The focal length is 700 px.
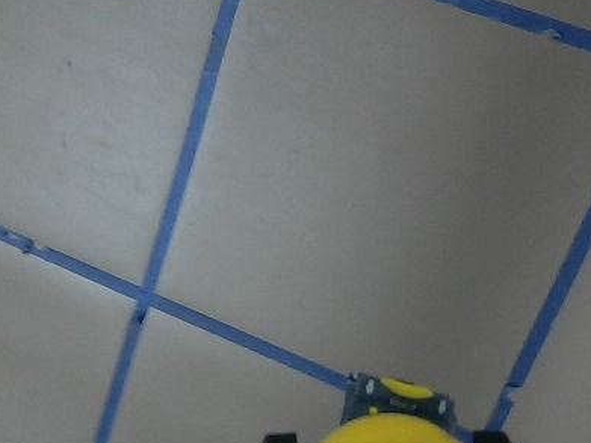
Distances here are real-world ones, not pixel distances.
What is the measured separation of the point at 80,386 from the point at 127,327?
0.207 ft

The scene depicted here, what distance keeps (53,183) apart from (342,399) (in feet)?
0.78

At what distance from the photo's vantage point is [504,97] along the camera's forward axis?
383 millimetres

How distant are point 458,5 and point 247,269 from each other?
204mm

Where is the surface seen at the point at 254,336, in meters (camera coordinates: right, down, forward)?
(-0.026, 0.075, 0.460)

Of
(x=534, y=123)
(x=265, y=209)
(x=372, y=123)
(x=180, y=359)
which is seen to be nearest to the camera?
(x=534, y=123)

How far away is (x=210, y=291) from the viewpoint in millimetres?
462

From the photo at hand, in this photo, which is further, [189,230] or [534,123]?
[189,230]

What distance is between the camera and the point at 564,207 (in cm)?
38.6

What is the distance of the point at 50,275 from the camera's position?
0.50 metres

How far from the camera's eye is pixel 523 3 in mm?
370

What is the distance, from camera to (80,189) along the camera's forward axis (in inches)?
18.69

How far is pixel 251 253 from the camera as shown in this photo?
448mm

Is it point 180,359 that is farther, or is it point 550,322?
point 180,359

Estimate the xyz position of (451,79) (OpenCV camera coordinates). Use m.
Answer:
(0.087, -0.080, 0.390)

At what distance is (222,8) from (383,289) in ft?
0.64

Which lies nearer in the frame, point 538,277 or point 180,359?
point 538,277

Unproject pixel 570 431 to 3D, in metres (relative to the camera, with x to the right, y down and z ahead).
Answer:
(0.164, 0.126, 0.412)

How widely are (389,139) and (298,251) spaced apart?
90 mm

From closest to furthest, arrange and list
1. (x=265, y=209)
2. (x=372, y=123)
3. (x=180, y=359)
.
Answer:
(x=372, y=123)
(x=265, y=209)
(x=180, y=359)

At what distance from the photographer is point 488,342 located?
16.34 inches

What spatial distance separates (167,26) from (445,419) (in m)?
0.33

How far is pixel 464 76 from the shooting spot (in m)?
0.39
